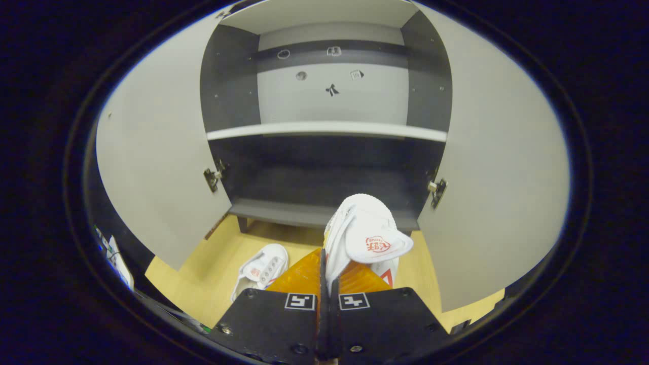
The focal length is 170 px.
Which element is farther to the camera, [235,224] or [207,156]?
[235,224]

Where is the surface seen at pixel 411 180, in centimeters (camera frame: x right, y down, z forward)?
(22.1, -1.8, 37.6)

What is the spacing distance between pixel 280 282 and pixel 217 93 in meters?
0.429

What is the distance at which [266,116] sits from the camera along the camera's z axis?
48.5 centimetres

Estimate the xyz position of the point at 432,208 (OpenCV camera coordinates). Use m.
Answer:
(0.196, 0.046, 0.249)

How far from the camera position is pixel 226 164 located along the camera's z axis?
34.7 centimetres

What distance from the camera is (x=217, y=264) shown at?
32.0 cm

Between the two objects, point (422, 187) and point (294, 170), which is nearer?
point (422, 187)

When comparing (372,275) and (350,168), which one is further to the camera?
(350,168)

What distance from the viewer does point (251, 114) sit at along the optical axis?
431 millimetres

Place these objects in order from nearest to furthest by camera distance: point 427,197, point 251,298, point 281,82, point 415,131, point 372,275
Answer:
point 251,298 < point 372,275 < point 415,131 < point 427,197 < point 281,82

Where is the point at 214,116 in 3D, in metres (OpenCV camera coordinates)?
(-0.256, -0.182, 0.275)

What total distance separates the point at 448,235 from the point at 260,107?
25.04 inches

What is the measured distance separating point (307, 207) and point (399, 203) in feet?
0.740

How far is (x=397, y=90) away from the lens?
373 millimetres

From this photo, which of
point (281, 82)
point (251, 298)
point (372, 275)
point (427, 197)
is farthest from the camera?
point (281, 82)

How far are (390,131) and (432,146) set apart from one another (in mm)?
115

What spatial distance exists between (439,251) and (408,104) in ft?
1.488

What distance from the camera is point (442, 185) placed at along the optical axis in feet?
0.717

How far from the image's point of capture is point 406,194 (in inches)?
15.61

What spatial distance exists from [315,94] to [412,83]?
0.299 meters

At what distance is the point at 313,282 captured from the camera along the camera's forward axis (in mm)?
89

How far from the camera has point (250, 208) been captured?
36.5 cm
